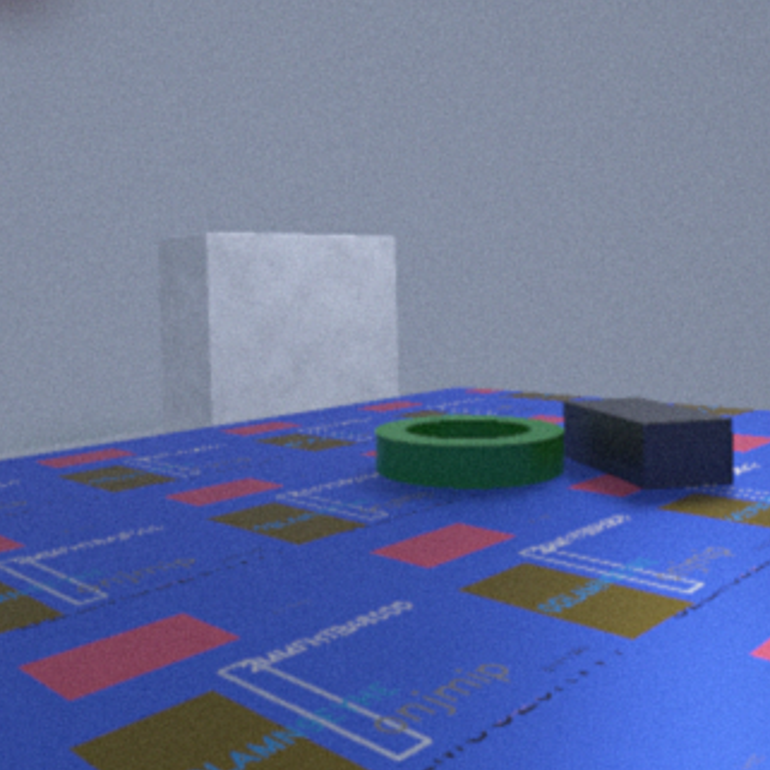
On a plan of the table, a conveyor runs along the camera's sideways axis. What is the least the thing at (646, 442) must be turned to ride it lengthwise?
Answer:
~76°
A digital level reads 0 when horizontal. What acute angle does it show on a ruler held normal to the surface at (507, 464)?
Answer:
~0°
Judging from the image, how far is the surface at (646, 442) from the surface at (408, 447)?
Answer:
~0.127 m
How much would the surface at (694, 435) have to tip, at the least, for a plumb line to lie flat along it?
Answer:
~1°
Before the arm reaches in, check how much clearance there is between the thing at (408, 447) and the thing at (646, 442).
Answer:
~0.012 m
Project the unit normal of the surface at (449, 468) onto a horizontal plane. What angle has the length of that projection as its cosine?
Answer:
~0°
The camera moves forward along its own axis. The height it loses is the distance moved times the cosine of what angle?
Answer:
~84°
